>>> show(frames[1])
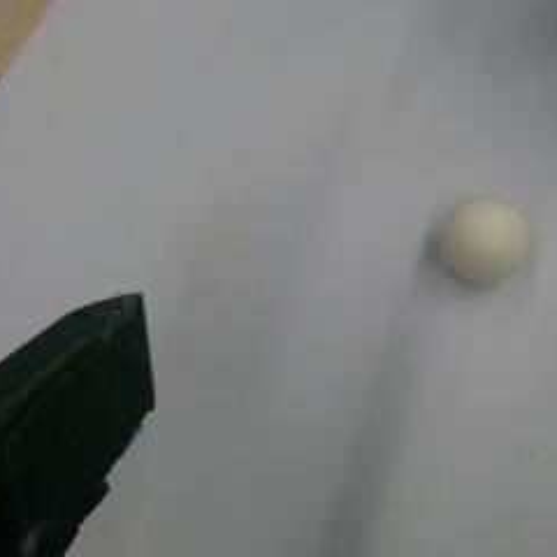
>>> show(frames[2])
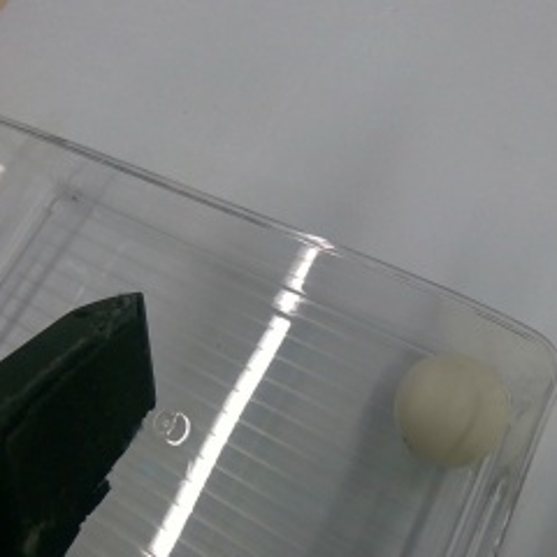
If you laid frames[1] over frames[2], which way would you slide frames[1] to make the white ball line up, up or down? down
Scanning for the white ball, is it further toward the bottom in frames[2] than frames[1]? yes
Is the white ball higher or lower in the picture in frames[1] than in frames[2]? higher
